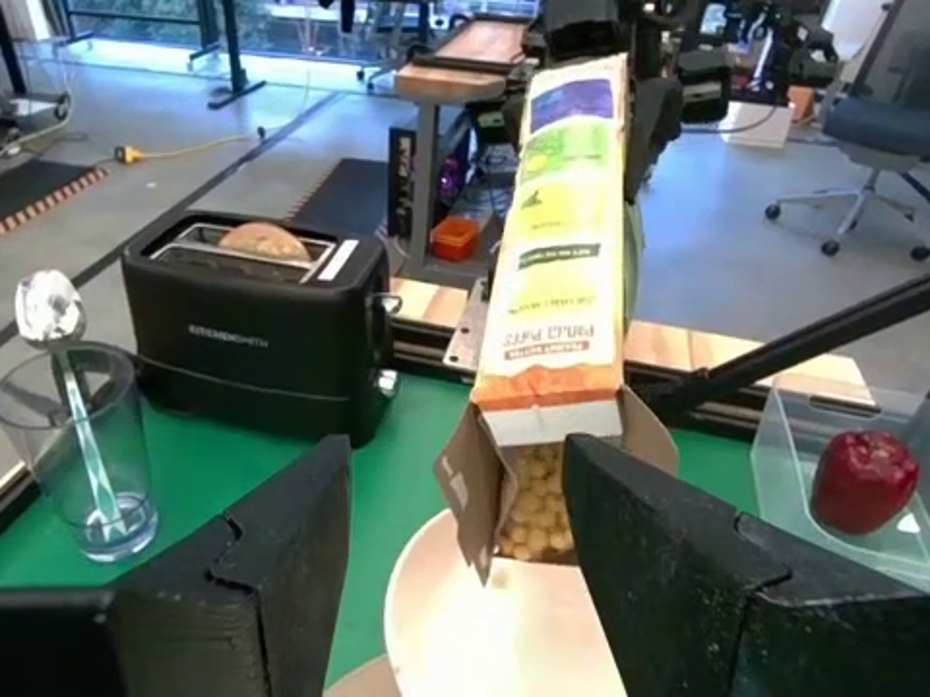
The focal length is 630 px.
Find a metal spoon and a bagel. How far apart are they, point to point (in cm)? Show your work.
Metal spoon: pixel (53, 316), depth ~ 43.5 cm
Bagel: pixel (266, 241), depth ~ 55.2 cm
Difference across the image ~ 14.4 cm
Depth difference = 55.2 - 43.5 = 11.7 cm
Straight-line distance = sqrt(difference across the image**2 + depth difference**2) = sqrt(14.4**2 + 11.7**2) = 18.6 cm
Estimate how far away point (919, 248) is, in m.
2.930
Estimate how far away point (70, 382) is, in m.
0.433
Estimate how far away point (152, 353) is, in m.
0.564
